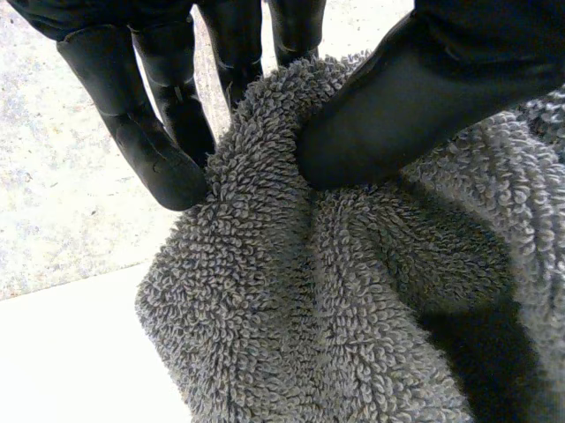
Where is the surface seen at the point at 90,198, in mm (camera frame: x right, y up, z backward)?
(-296, 24, -529)

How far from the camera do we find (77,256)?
53.1 cm

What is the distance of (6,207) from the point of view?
48.4 cm

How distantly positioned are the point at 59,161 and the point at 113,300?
9.14 inches

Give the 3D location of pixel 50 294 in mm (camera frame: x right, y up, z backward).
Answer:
(-331, -114, -488)

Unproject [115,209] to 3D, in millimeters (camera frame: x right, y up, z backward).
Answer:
(-266, 8, -547)

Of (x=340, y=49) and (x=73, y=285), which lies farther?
(x=340, y=49)

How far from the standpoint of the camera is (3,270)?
0.492 m

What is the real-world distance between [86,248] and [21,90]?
23.9 centimetres

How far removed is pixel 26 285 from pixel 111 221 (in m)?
0.147

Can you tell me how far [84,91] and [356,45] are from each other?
0.512 meters

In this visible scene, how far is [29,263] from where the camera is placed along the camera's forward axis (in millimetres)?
504

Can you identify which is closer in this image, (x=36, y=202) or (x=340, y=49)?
(x=36, y=202)

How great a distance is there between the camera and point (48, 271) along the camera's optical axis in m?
0.516

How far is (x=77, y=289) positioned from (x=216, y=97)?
0.373 metres

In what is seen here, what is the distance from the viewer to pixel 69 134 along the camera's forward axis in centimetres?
50.7

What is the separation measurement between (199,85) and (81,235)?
1.009 ft

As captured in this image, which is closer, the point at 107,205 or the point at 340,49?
the point at 107,205

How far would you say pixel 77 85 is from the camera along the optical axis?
50.3 cm

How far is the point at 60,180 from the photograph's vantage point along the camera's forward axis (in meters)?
0.509

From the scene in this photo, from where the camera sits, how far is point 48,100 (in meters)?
0.490
